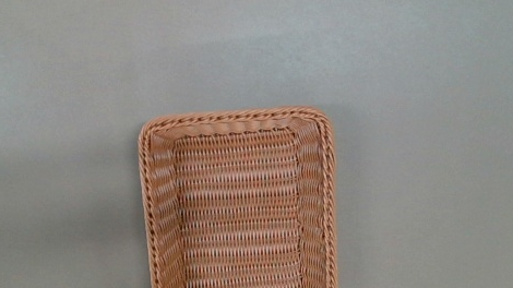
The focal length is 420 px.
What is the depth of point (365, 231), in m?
0.60
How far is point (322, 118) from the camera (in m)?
0.52
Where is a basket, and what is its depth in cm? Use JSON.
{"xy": [238, 183], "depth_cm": 59.3}
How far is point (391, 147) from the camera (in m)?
0.58
